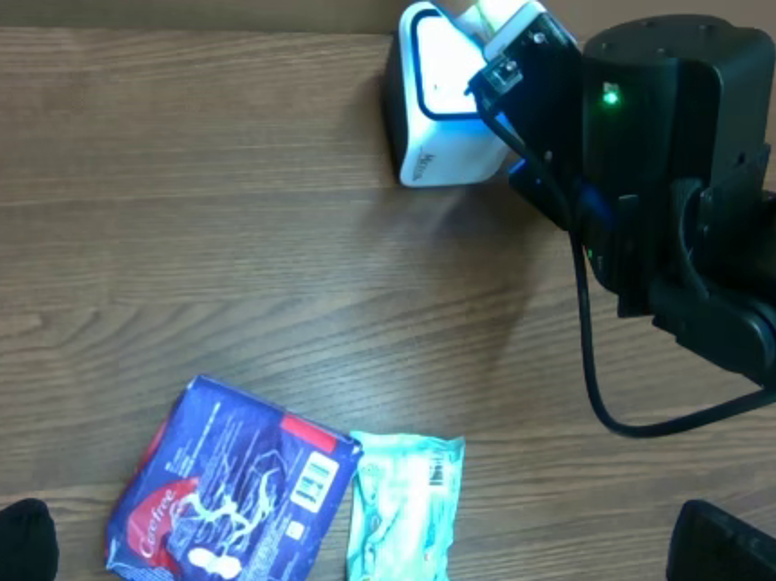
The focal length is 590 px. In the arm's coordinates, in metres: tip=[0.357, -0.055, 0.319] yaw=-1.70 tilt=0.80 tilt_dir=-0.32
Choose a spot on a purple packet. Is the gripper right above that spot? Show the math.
Purple packet: pixel (228, 506)
Going straight down, the gripper lands at: (263, 527)
Offset right in the image ≈ -0.021 m
Offset up in the image ≈ 0.011 m
Image right, in the arm's axes = (cos(yaw), sin(yaw)) = (cos(-1.70), sin(-1.70)) = (-0.129, -0.992)
Image up, in the arm's axes = (-sin(yaw), cos(yaw)) = (0.992, -0.129)
Move = offset right × image right + offset up × image up = -0.021 × (-0.129, -0.992) + 0.011 × (0.992, -0.129) = (0.014, 0.019) m
New position = tip + move = (0.357, -0.055) + (0.014, 0.019) = (0.371, -0.036) m
Distance to move = √(0.014² + 0.019²) = 0.024 m
Lined up (within 0.02 m)? 0.024 ≥ 0.02, so no
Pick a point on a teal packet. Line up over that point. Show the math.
Teal packet: pixel (408, 479)
Going straight down, the gripper lands at: (263, 527)
Offset right in the image ≈ 0.099 m
Offset up in the image ≈ 0.032 m
Image right, in the arm's axes = (cos(yaw), sin(yaw)) = (cos(-1.70), sin(-1.70)) = (-0.129, -0.992)
Image up, in the arm's axes = (-sin(yaw), cos(yaw)) = (0.992, -0.129)
Move = offset right × image right + offset up × image up = 0.099 × (-0.129, -0.992) + 0.032 × (0.992, -0.129) = (0.019, -0.102) m
New position = tip + move = (0.357, -0.055) + (0.019, -0.102) = (0.376, -0.157) m
Distance to move = √(0.019² + (-0.102)²) = 0.104 m
Lined up before the move (within 0.02 m)? 0.104 ≥ 0.02, so no
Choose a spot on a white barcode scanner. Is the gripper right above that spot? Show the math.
White barcode scanner: pixel (448, 152)
Going straight down, the gripper lands at: (263, 527)
Offset right in the image ≈ 0.130 m
Offset up in the image ≈ 0.281 m
Image right, in the arm's axes = (cos(yaw), sin(yaw)) = (cos(-1.70), sin(-1.70)) = (-0.129, -0.992)
Image up, in the arm's axes = (-sin(yaw), cos(yaw)) = (0.992, -0.129)
Move = offset right × image right + offset up × image up = 0.130 × (-0.129, -0.992) + 0.281 × (0.992, -0.129) = (0.262, -0.165) m
New position = tip + move = (0.357, -0.055) + (0.262, -0.165) = (0.619, -0.220) m
Distance to move = √(0.262² + (-0.165)²) = 0.310 m
Lined up (within 0.02 m)? 0.310 ≥ 0.02, so no
